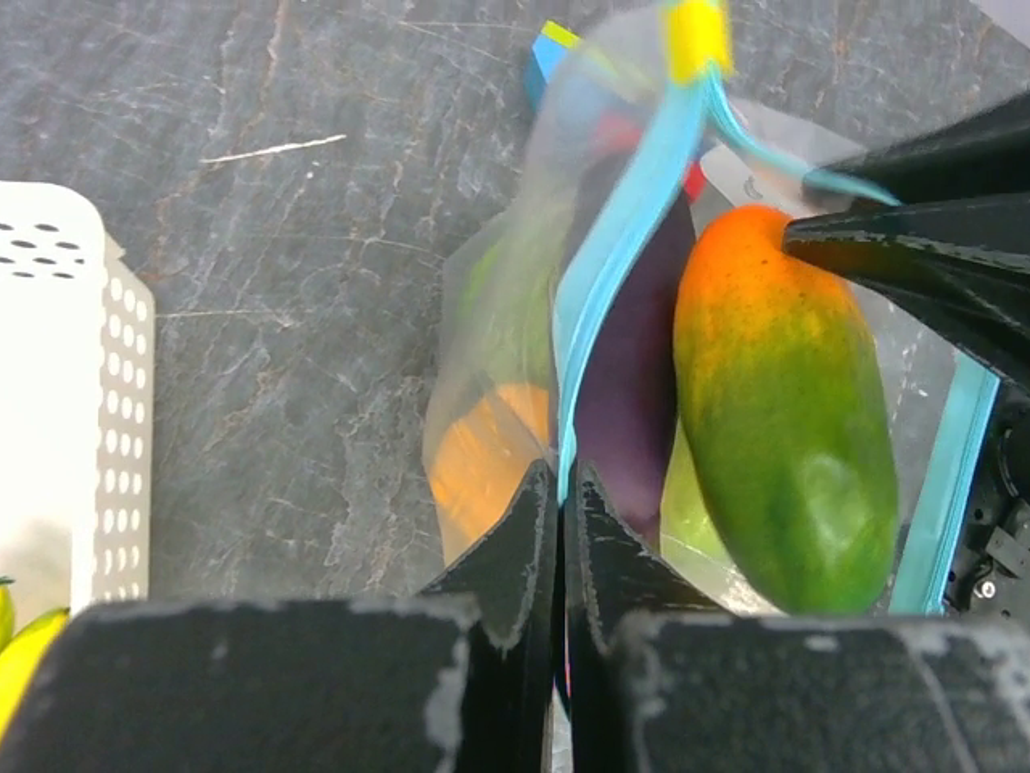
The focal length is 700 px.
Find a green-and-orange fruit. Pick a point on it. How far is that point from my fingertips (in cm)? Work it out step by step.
Where the fingertips would meet: at (563, 475), depth ≈ 14.9 cm
Green-and-orange fruit: at (786, 425), depth ≈ 17.4 cm
Forward = object depth − fingertip depth = 17.4 − 14.9 = 2.5 cm
Right of the fingertips ≈ 5.5 cm
Down from the fingertips ≈ -0.9 cm
Distance = √(forward² + right² + down²) = √(2.5² + 5.5² + (-0.9)²) = 6.1 cm
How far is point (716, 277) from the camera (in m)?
0.19
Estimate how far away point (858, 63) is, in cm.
43.7
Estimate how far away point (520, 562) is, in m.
0.09
